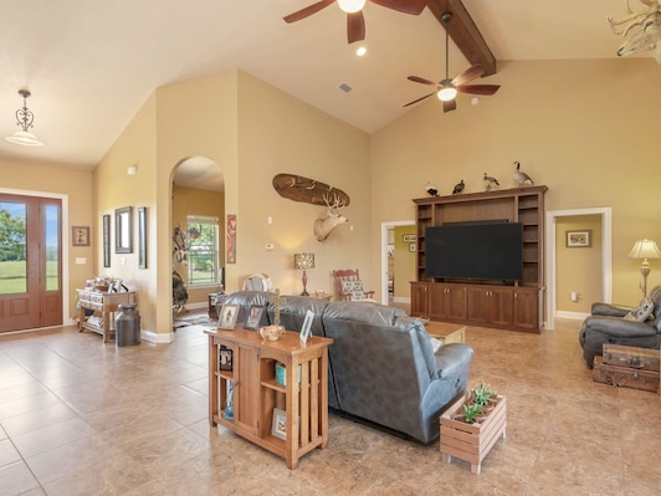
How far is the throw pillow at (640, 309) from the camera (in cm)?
403.5
